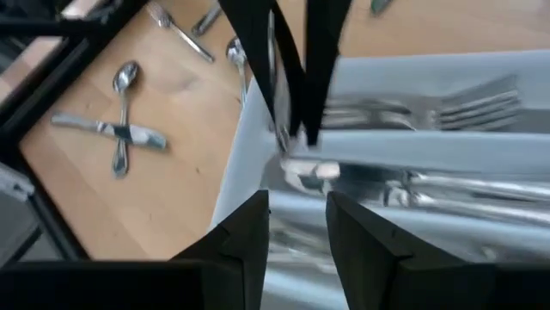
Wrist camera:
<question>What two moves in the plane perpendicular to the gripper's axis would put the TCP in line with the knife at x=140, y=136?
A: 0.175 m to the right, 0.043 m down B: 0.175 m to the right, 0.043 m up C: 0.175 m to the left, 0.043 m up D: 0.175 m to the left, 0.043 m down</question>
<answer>D: 0.175 m to the left, 0.043 m down</answer>
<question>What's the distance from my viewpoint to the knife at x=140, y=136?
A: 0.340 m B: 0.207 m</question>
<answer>A: 0.340 m</answer>
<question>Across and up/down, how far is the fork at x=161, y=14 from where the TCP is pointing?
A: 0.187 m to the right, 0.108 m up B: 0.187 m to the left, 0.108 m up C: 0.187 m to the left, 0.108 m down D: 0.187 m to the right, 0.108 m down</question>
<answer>B: 0.187 m to the left, 0.108 m up</answer>
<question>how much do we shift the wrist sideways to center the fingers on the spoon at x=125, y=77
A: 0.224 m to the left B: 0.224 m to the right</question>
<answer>A: 0.224 m to the left</answer>
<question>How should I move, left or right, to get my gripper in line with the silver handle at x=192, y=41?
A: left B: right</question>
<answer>A: left</answer>
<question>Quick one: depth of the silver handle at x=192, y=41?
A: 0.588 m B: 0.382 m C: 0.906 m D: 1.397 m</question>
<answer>B: 0.382 m</answer>
